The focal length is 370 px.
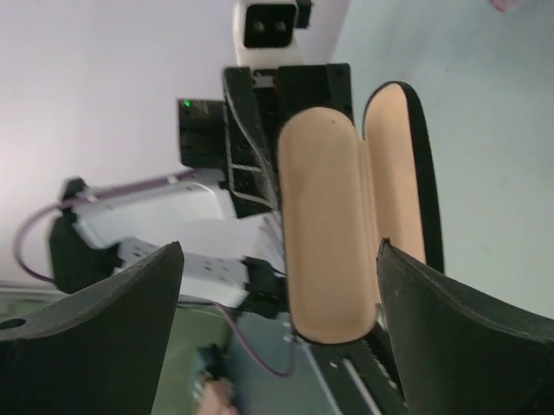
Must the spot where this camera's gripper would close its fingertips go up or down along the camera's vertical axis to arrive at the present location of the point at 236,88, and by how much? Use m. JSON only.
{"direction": "up", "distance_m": 0.106}

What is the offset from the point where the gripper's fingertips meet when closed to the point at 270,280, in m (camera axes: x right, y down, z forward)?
(-0.011, 0.102, 0.457)

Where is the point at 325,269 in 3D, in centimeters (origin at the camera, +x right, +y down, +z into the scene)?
(3.0, 3.8, 22.9)

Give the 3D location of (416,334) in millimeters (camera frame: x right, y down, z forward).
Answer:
(40, 36, 105)

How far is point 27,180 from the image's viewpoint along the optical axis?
74.0 centimetres

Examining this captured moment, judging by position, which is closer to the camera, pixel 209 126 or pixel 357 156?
pixel 357 156

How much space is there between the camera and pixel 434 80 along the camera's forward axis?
1.543 feet

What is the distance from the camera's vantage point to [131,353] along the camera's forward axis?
98 mm

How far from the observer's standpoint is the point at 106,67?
69.3cm

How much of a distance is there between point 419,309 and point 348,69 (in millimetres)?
243

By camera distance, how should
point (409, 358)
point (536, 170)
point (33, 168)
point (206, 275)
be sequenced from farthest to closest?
point (33, 168), point (206, 275), point (536, 170), point (409, 358)

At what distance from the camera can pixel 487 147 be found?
388 mm

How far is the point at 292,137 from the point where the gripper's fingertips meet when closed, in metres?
0.108

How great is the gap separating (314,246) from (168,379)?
1012 mm

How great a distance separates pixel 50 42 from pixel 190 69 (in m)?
0.240

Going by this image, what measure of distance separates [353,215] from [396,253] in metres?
0.101

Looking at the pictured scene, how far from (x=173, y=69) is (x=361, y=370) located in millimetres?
628

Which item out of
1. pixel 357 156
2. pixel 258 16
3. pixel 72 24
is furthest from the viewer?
pixel 72 24

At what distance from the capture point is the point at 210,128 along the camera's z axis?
0.364 metres

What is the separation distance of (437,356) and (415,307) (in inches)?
0.67

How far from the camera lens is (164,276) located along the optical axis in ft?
0.406

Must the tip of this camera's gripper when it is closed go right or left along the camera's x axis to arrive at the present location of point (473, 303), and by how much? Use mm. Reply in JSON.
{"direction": "right", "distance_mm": 45}

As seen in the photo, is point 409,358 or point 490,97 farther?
point 490,97

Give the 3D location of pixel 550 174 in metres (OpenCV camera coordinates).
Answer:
(0.244, -0.030, 0.325)

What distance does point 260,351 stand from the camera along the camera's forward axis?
2.791ft

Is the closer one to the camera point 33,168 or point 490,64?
point 490,64

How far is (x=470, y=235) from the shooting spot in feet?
1.287
